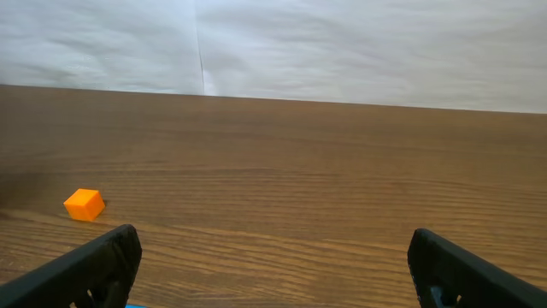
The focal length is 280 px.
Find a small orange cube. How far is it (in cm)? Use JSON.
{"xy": [84, 204], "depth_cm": 31.9}
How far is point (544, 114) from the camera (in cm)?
59.6
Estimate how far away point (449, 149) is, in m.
0.477
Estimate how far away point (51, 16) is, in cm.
59.3
